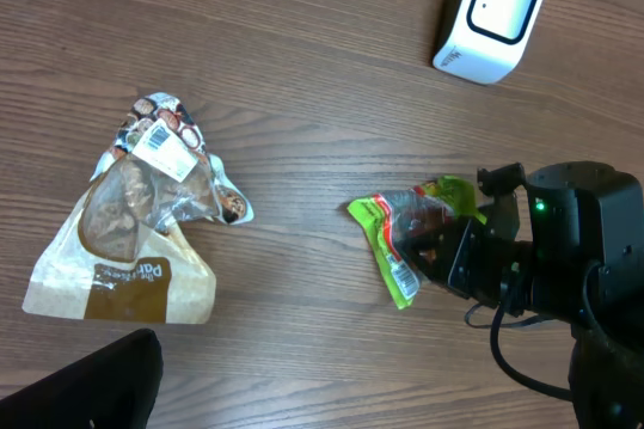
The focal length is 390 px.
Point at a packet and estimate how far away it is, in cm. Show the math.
Location: (121, 269)
Opposite edges: (84, 194), (211, 272)
Apparent size = sqrt((211 - 84)^2 + (272 - 194)^2) = 149 px
True size: about 12.8 cm
Distance = focal length * true size / apparent size = 390 * 12.8 / 149 = 33.5 cm
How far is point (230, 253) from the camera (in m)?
0.408
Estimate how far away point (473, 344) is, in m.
0.479
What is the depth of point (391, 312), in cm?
45.2
